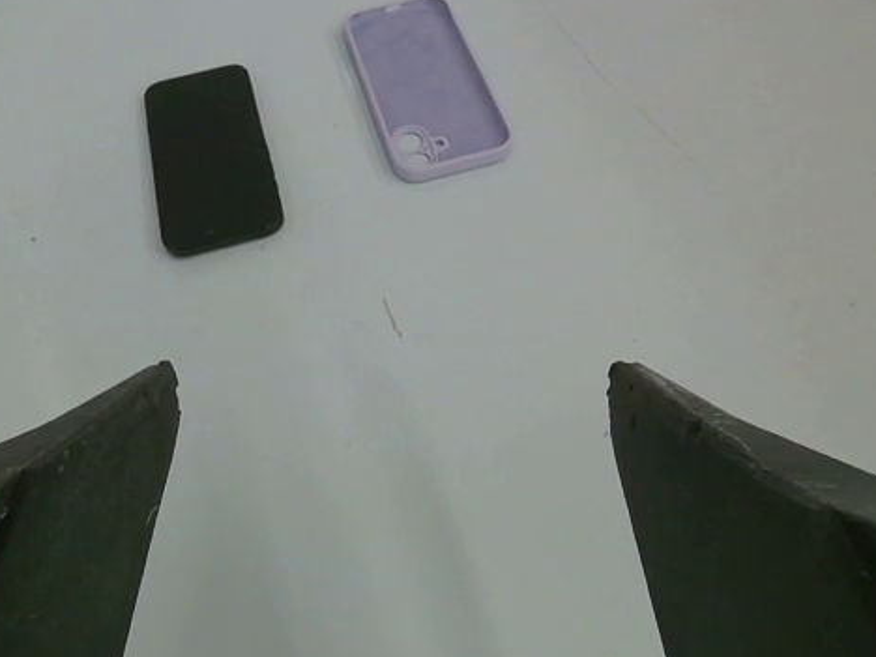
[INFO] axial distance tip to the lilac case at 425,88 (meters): 0.32
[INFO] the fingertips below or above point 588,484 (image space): above
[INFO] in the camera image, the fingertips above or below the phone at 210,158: below
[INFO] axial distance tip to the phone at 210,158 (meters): 0.27
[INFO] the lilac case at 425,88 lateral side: right
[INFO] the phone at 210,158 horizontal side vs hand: left
